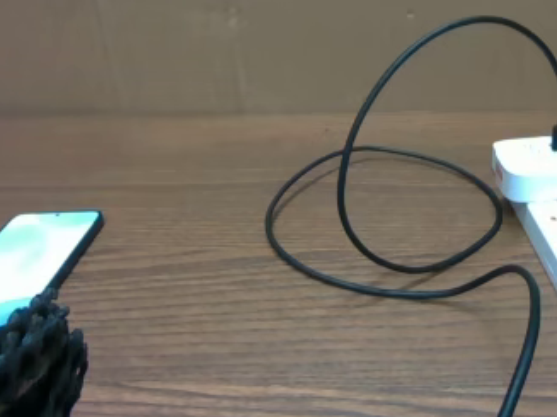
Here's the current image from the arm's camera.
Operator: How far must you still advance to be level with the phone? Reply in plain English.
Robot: Approximately 253 millimetres.
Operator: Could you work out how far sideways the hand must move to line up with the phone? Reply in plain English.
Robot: 245 millimetres left to line up with the phone.
